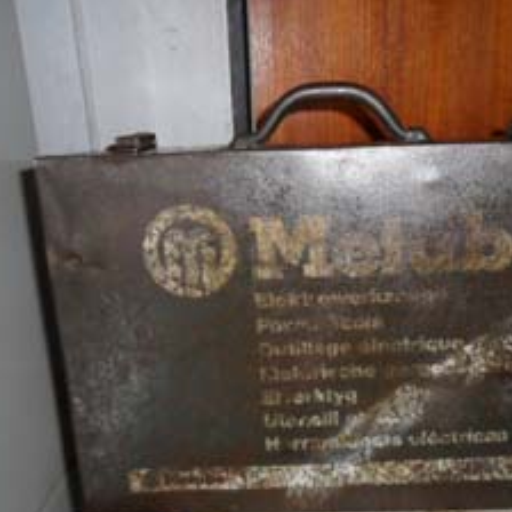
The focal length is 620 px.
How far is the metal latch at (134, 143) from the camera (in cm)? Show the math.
Edges: (106, 146), (157, 144)
Real span: about 3.8 cm
Span in the image = sqrt((157 - 106)^2 + (146 - 144)^2) = 51 px
Depth = focal length * real span / span in the image = 620 * 3.8 / 51 = 46.2 cm
